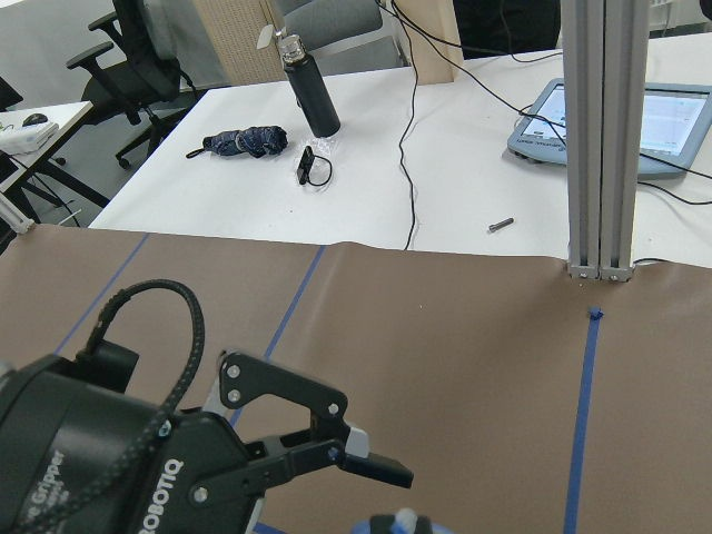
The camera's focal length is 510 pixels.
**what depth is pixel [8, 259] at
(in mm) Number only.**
1122

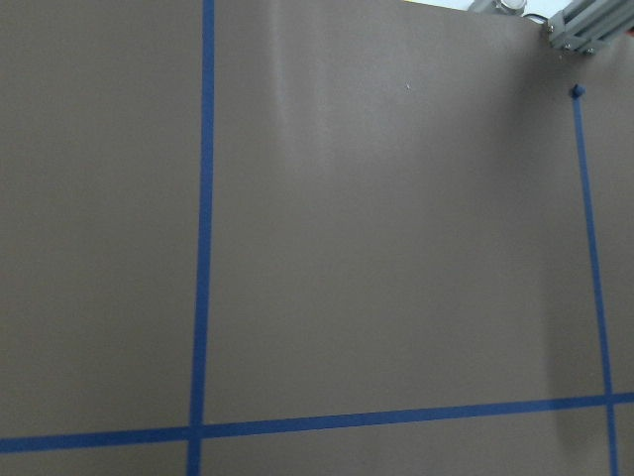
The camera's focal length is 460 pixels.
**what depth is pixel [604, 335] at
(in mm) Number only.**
473

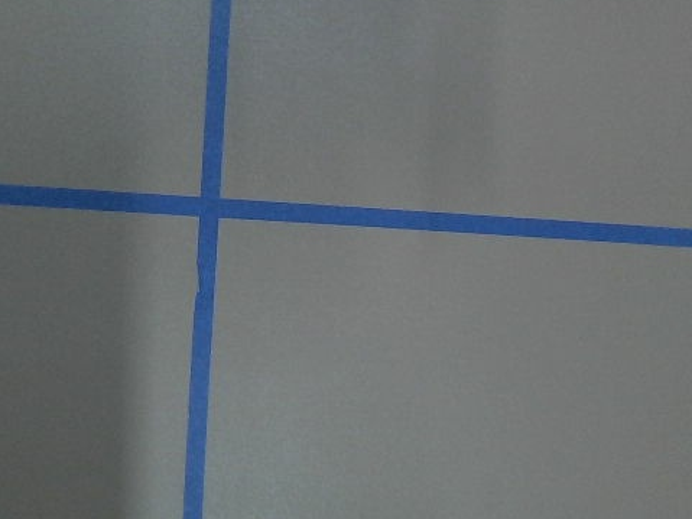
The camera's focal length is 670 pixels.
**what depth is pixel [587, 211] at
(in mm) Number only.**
370

